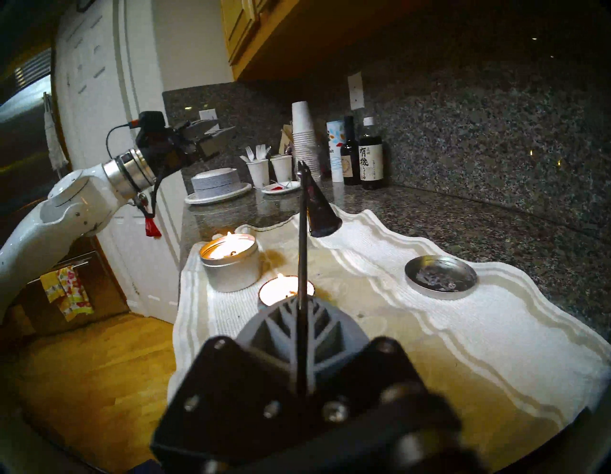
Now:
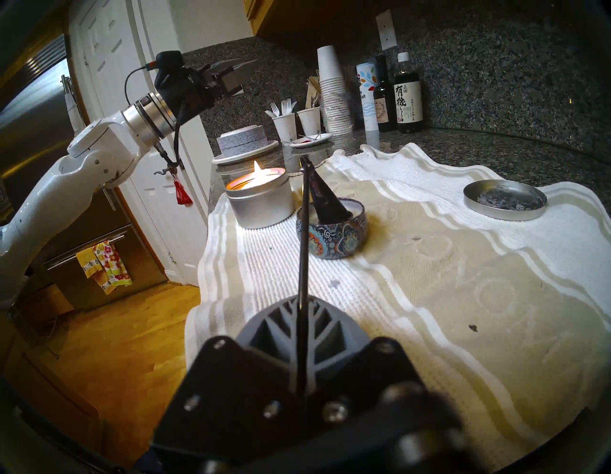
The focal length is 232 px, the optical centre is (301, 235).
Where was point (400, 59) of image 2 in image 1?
[365, 123]
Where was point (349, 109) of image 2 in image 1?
[318, 161]
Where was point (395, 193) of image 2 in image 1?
[349, 262]
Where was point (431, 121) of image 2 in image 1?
[391, 179]
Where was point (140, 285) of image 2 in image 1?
[101, 314]
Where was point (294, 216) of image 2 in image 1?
[261, 282]
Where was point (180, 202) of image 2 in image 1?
[148, 234]
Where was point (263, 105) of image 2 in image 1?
[238, 147]
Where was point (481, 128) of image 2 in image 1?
[434, 189]
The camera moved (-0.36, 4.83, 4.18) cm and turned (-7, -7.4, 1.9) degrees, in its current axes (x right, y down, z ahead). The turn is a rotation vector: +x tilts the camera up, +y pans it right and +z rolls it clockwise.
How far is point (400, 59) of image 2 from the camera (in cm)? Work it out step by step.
Same point in image 1: (365, 123)
Lens distortion: too large to triangulate
Depth by eye ≈ 51.9 cm
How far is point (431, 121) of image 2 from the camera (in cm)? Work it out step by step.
Same point in image 1: (391, 179)
Lens distortion: too large to triangulate
Depth by eye ≈ 59.9 cm
